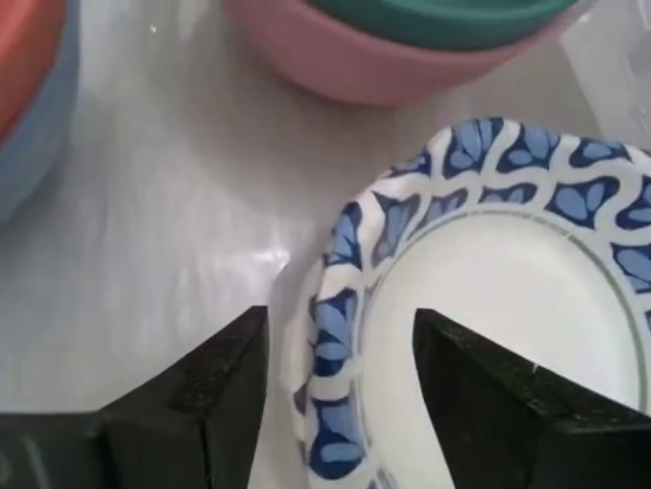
Input: To slide the patterned bowl located at (545,233) away from the centre of the photo, which side of it should I push, left or right?
Output: left
Input: With the camera held level facing north, which way from centre lies the patterned bowl located at (545,233), east or west?
Output: east
